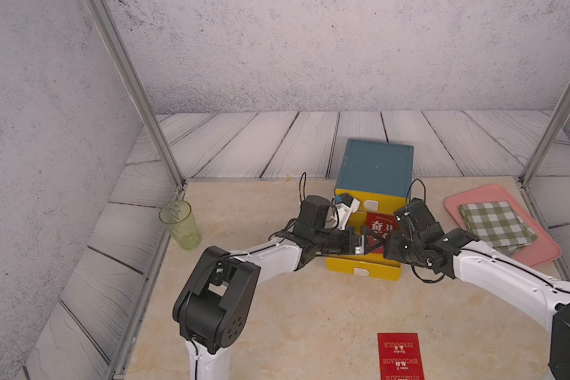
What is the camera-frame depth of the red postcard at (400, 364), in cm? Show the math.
Actual size ≈ 10.3 cm
Edges: (378, 365), (422, 363)
Size in the image = sqrt((422 - 378)^2 + (365 - 363)^2) = 44 px
Focal length ≈ 370 px
Depth = focal length * actual size / size in the image = 370 * 10.3 / 44 = 86.6 cm
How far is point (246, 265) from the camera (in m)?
0.554
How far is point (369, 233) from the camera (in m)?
0.845
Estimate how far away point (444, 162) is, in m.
1.227
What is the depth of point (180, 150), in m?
1.183
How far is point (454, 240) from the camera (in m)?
0.639
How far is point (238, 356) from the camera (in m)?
0.865
